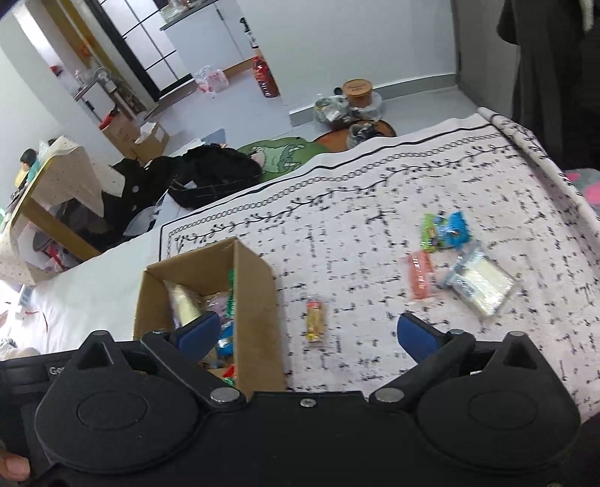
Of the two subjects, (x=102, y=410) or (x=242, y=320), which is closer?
(x=102, y=410)

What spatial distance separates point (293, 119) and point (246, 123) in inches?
14.93

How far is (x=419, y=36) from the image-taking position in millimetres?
980

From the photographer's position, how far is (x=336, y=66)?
112.6cm

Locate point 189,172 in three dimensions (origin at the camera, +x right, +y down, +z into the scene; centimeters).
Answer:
(-48.5, -29.7, 103.4)

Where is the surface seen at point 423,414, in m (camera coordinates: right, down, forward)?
(0.024, 0.035, 0.047)

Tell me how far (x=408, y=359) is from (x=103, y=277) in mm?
644

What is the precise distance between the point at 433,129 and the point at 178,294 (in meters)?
0.47

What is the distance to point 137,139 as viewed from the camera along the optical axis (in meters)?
1.63

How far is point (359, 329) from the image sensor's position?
30.5cm

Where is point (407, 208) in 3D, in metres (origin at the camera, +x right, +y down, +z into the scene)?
(0.133, -0.051, 0.360)

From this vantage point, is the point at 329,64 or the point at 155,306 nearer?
the point at 155,306

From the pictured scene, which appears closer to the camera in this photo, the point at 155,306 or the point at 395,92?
the point at 155,306

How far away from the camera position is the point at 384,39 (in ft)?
3.29

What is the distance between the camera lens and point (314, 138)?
1.25 metres

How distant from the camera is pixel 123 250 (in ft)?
1.76

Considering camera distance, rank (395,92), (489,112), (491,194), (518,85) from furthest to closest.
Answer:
(395,92), (518,85), (489,112), (491,194)

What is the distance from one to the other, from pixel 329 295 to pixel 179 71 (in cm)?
317.6

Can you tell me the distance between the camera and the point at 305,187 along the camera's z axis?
425 millimetres

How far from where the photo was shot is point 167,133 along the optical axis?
5.954ft

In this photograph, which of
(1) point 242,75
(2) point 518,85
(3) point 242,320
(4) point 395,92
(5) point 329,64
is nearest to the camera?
(3) point 242,320

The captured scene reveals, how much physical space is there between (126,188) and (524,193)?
5.141 feet

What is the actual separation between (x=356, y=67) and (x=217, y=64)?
1.55 meters
